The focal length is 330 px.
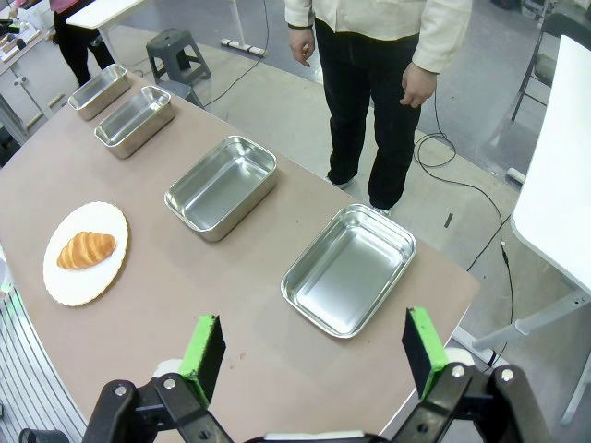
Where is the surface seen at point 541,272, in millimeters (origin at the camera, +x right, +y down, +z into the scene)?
(1190, 216, 1302)

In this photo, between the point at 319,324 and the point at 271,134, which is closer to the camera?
the point at 319,324

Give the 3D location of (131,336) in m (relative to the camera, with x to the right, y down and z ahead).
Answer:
(-0.269, 0.177, 0.481)

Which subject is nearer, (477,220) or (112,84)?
(112,84)

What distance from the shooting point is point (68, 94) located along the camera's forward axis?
8.132ft

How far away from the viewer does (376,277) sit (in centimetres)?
49.5

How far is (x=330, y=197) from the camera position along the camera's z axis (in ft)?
1.87

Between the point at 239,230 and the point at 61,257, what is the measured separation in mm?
363

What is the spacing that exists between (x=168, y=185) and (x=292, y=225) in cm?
26.8

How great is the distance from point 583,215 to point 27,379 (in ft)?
3.79

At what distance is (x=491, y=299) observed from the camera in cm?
129.0

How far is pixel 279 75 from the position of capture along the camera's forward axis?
7.233 feet

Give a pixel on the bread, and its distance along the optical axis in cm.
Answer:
[86,250], 51.9 cm

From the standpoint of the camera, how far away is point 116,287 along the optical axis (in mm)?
525

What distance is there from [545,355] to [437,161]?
1.14 m

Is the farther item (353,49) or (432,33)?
(353,49)

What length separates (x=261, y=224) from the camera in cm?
55.7

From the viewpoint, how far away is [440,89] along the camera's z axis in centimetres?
198.5
